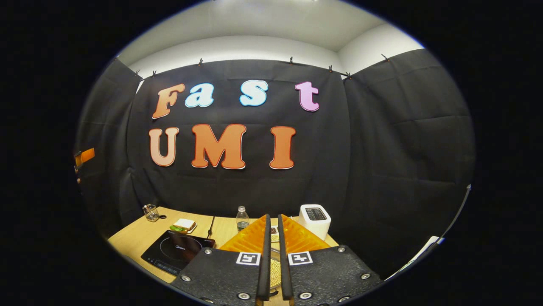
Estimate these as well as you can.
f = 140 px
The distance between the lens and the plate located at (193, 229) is 51 centimetres.
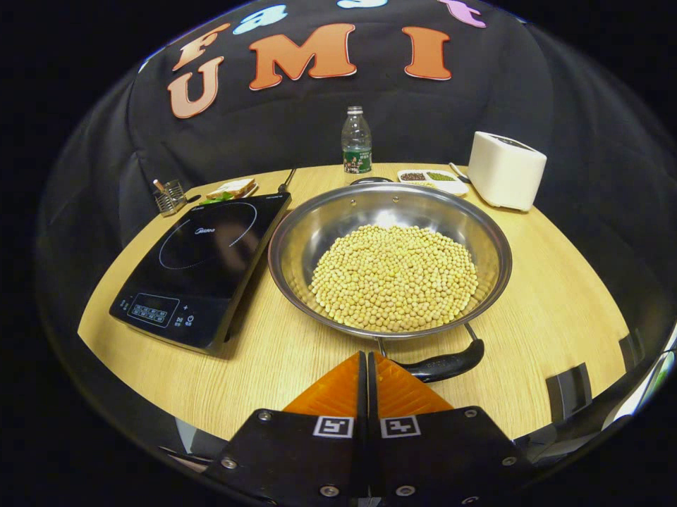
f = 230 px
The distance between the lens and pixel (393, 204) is 31 centimetres.
